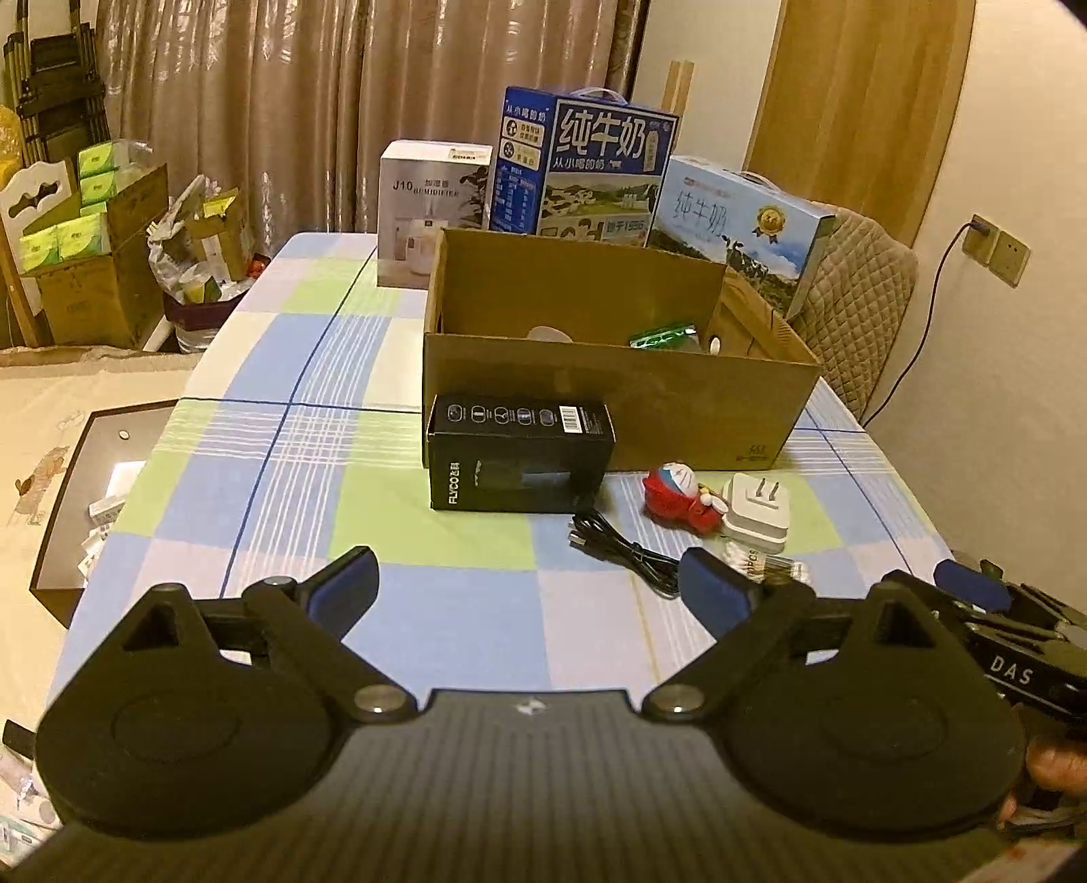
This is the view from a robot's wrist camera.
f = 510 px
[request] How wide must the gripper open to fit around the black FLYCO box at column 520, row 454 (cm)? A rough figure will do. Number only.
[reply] 9
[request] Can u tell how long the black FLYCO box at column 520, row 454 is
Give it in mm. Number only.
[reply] 130
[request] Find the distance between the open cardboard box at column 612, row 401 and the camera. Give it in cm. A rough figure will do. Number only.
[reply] 38
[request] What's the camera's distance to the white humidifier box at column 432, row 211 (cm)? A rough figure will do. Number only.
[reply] 57
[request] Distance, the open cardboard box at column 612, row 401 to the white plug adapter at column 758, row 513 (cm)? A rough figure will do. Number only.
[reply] 15
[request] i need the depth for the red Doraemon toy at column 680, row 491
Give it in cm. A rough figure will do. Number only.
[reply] 38
